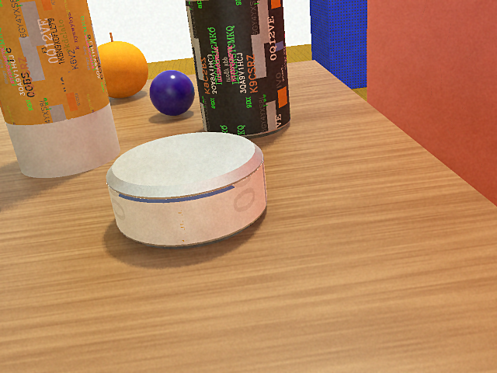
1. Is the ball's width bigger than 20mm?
yes
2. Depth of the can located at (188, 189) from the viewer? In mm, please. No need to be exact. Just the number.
224
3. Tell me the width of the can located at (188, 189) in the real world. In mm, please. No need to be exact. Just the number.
79
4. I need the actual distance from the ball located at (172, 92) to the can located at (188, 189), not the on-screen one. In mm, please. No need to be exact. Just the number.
234
